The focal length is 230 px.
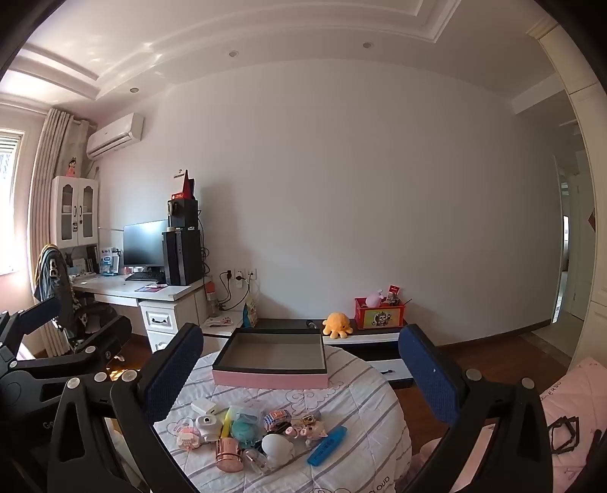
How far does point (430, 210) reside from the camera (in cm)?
158.4

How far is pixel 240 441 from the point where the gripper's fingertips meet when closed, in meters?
0.356

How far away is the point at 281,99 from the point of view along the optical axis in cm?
156.4

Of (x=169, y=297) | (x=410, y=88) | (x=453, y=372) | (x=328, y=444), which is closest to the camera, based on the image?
(x=453, y=372)

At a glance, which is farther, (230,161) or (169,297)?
(230,161)

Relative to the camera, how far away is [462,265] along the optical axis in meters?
1.604

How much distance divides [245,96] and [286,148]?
64.9 cm

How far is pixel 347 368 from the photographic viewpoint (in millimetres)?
579

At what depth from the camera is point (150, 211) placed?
1738 millimetres

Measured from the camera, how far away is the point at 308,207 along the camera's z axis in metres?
1.651

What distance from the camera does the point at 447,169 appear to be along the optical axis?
153.0cm

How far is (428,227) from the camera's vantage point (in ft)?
5.248

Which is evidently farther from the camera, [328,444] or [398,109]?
[398,109]

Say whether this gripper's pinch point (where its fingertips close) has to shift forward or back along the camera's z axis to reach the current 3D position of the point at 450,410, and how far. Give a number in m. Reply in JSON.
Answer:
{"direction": "back", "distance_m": 0.068}

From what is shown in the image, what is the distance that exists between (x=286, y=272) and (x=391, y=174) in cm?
108.1

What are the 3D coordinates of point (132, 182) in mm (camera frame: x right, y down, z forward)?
(-1587, -738, 1727)

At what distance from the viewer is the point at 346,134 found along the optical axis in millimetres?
1570

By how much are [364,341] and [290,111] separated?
1750mm

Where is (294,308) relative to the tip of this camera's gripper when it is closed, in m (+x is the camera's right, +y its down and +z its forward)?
(-0.033, 0.330, 1.608)

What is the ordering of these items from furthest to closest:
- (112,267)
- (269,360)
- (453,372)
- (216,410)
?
(112,267) > (269,360) > (216,410) > (453,372)

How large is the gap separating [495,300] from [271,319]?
6.746 ft

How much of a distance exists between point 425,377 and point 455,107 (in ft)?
7.900

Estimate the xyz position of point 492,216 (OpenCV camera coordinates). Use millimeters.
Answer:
(1721, -389, 1529)

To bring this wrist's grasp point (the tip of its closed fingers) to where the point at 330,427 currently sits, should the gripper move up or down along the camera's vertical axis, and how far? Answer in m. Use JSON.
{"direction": "down", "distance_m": 0.289}

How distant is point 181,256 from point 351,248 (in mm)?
1181

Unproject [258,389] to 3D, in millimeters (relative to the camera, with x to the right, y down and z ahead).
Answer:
(-100, 315, 501)

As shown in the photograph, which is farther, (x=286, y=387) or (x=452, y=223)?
(x=452, y=223)
